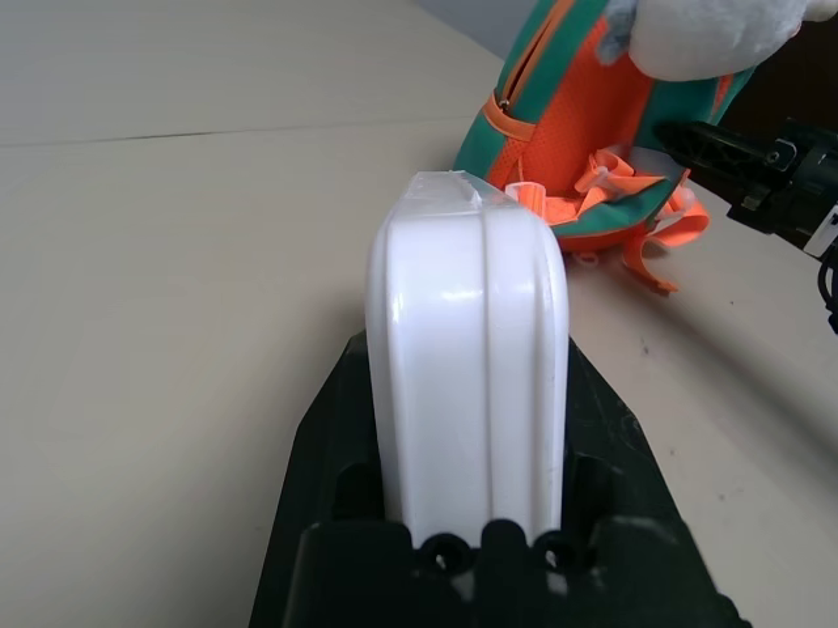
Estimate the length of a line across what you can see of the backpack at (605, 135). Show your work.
Actual span ≈ 15.0 cm
Opposite edges: (496, 84), (687, 174)
Apparent span = √((687 - 496)² + (174 - 84)²) = 211 px
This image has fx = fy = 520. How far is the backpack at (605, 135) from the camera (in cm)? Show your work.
Depth = focal length × actual span / apparent span = 520 × 15.0 / 211 = 37.0 cm
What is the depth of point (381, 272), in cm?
7.7
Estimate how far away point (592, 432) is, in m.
0.09
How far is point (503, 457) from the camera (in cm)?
7.9
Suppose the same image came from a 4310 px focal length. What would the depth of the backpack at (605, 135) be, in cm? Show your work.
Depth = focal length × actual span / apparent span = 4310 × 15.0 / 211 = 306.4 cm
